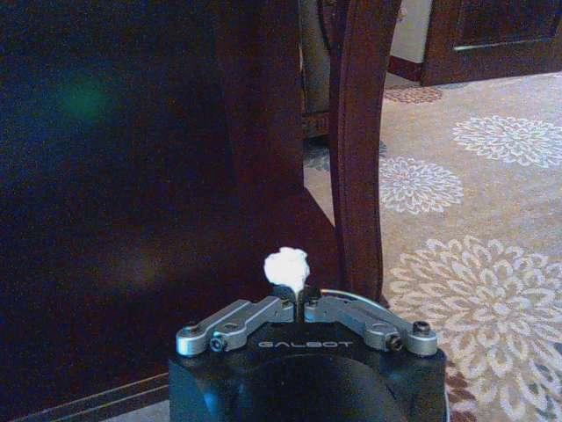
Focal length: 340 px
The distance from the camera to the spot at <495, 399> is 0.547 m.
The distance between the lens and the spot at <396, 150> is 1.228 m.
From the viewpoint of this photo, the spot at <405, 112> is 1.510 m away.
